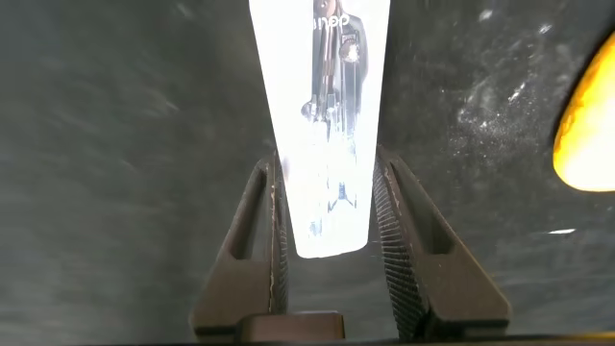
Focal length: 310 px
Taking the surface at column 19, row 252 as the reference, how far behind it is the surface at column 532, row 289 in depth? [centimetres] Just the number.
6.3
Taking the surface at column 448, row 276 as the reference, how far behind it is the surface at column 112, row 111 in depth? [centimetres] Just the number.
10.9
Taking the surface at column 531, row 176 as the reference, how far behind it is the surface at column 93, row 317 in depth? [centimetres] Just the number.
6.3
